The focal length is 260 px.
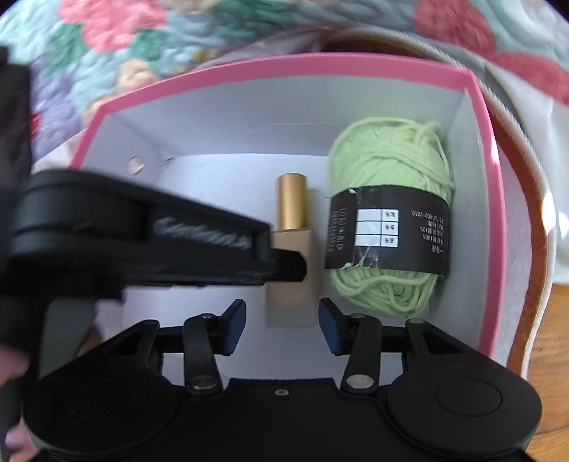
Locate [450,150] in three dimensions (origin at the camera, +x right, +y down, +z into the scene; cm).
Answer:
(9.9, -5.5, 12.4)

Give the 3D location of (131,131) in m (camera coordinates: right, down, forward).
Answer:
(-0.147, -0.112, 0.213)

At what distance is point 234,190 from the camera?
0.759 ft

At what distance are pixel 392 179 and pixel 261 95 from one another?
3.88 inches

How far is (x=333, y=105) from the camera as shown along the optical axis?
14.6 centimetres

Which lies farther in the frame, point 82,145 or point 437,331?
point 82,145

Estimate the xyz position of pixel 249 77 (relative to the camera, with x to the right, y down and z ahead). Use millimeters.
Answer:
(-19, -101, 136)

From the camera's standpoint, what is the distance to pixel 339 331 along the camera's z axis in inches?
3.73

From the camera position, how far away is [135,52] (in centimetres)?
15.6

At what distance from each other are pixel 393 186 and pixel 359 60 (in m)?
0.07

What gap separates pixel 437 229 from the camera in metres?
0.12

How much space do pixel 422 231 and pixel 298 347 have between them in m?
0.12

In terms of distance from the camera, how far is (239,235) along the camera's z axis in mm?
81

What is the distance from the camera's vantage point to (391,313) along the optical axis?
0.12 m

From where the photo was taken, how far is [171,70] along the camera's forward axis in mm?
173

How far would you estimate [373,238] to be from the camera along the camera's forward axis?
4.71 inches

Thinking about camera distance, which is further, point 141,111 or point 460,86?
point 141,111

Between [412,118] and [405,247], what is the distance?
3.18 inches

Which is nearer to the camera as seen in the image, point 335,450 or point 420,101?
point 335,450

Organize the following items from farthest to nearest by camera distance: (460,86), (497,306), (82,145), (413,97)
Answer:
1. (82,145)
2. (413,97)
3. (460,86)
4. (497,306)

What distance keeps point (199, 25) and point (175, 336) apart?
0.18 m

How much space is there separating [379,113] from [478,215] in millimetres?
86

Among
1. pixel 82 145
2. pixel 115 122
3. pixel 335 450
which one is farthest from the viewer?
pixel 115 122
